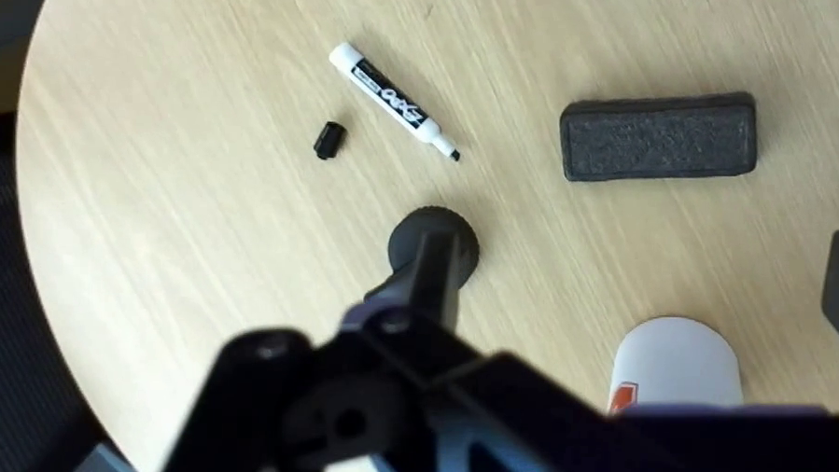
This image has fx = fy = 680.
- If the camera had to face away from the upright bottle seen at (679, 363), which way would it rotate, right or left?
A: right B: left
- B
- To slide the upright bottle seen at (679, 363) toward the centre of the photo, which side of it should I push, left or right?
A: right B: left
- A
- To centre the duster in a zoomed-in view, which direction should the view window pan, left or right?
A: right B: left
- A
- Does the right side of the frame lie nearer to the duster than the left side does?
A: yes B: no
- A
